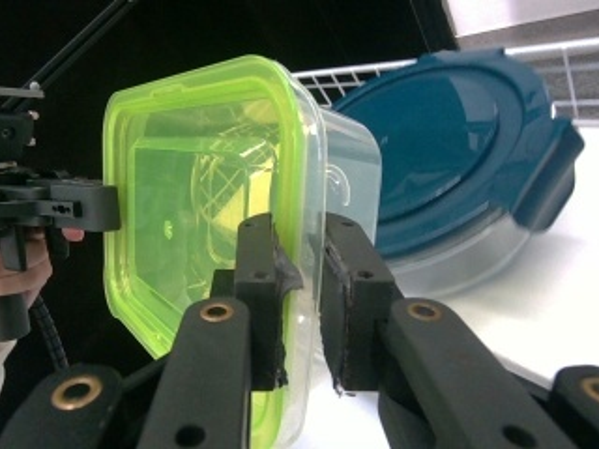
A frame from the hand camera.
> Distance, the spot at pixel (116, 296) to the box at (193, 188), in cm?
Straight line: 9.3 centimetres.
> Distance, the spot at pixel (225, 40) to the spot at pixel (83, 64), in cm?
Straight line: 46.4 centimetres.
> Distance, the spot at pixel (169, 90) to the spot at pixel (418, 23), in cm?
Straight line: 133.2 centimetres.
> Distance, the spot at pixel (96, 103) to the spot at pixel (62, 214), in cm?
Straight line: 102.3 centimetres.
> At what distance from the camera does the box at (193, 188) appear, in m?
Looks like 0.203 metres.
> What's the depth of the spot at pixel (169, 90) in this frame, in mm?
About 183 millimetres from the camera.
